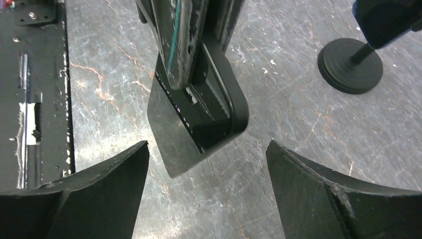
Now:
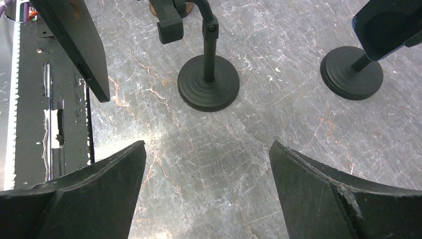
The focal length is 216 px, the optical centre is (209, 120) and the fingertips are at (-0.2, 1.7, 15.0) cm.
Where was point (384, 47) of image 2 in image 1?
[385, 36]
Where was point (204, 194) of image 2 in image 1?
[194, 194]
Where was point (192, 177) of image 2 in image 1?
[180, 175]
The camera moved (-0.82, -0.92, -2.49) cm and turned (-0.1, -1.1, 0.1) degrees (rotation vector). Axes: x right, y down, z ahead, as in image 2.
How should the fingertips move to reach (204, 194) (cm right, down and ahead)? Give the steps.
In image 1: (194, 194)
Lens distortion: small
Corrected for the turn = (194, 194) rotated by (0.1, 1.1, -0.1) degrees = (198, 194)
Shift in x = 198 − 204 = -6 px, too small to triangulate
Estimated depth ≈ 33.2 cm
Right of the camera = (x − centre x) × depth / focal length = (204 − 209) × 33.2 / 216 = -0.8 cm
Down from the camera = (y − centre y) × depth / focal length = (194 − 120) × 33.2 / 216 = 11.4 cm
From the fingertips = (right, down, depth) − fingertips = (-0.8, 11.4, 33.2) − (-0.2, 1.7, 15.0) = (-0.6, 9.7, 18.2) cm
Between the fingers? no
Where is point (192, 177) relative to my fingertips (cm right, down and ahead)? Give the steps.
In image 1: (180, 175)
Lens distortion: small
Corrected for the turn = (180, 175) rotated by (0.1, 1.1, -0.1) degrees = (184, 175)
Shift in x = 184 − 192 = -8 px, too small to triangulate
Estimated depth ≈ 34.1 cm
Right of the camera = (x − centre x) × depth / focal length = (192 − 209) × 34.1 / 216 = -2.7 cm
Down from the camera = (y − centre y) × depth / focal length = (177 − 120) × 34.1 / 216 = 9.0 cm
From the fingertips = (right, down, depth) − fingertips = (-2.7, 9.0, 34.1) − (-0.2, 1.7, 15.0) = (-2.5, 7.3, 19.1) cm
Between the fingers? no
